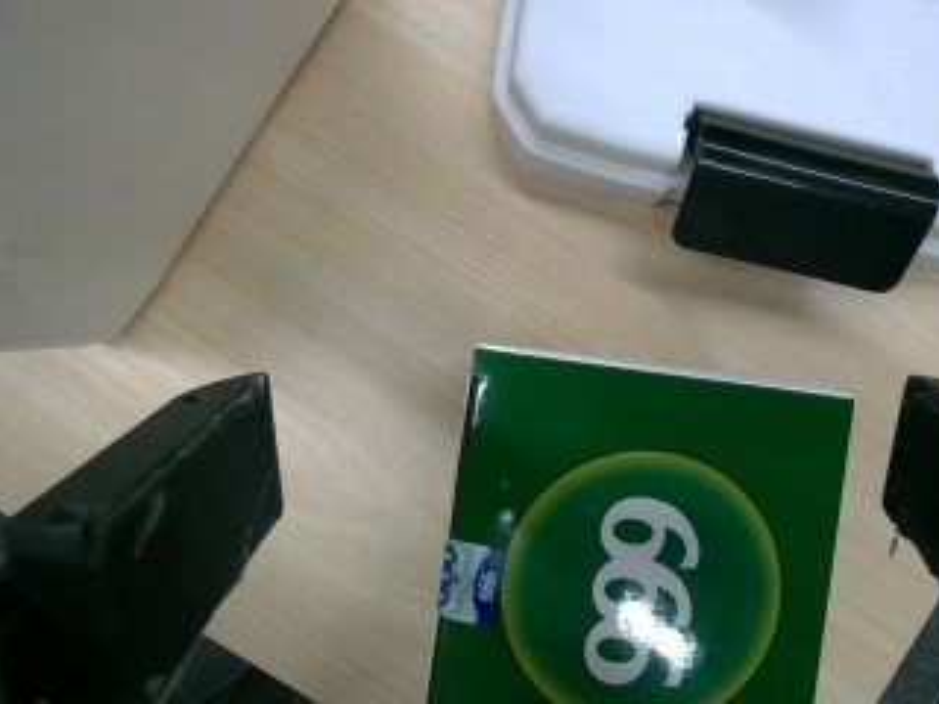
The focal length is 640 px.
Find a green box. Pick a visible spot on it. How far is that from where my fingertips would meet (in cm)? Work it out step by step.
Where the fingertips would meet: at (571, 388), depth ~ 11.2 cm
Green box: at (649, 497), depth ~ 12.2 cm
Forward = object depth - fingertip depth = 12.2 - 11.2 = 1.0 cm
Right of the fingertips ~ 1.6 cm
Down from the fingertips ~ 2.1 cm
Total distance = sqrt(forward**2 + right**2 + down**2) = sqrt(1.0**2 + 1.6**2 + 2.1**2) = 2.8 cm
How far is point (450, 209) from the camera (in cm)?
19.7
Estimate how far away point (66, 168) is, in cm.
12.9
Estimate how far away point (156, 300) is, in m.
0.194
